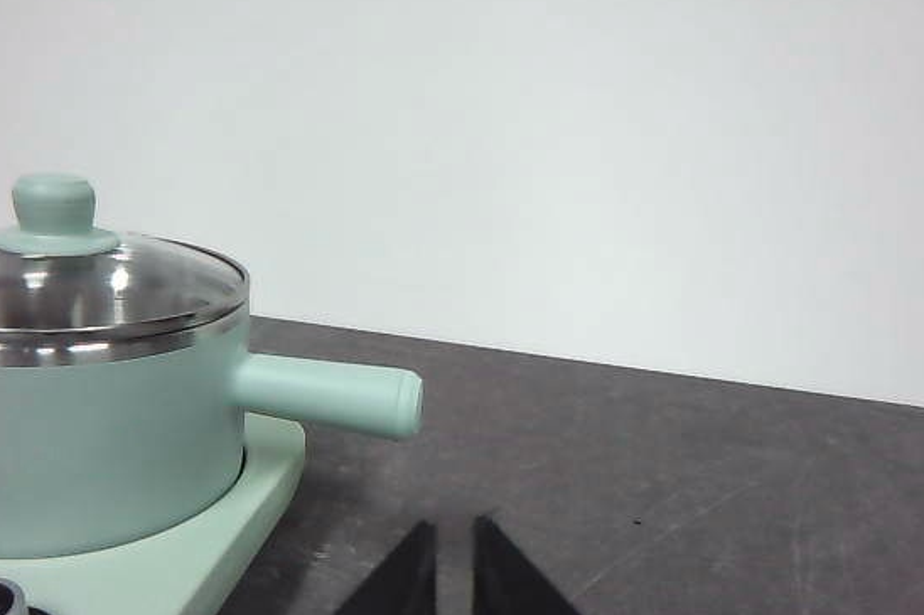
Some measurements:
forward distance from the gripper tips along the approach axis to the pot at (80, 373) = 15 cm
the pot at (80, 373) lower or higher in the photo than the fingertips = higher
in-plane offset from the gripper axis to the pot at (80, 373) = 13 cm left, 3 cm down
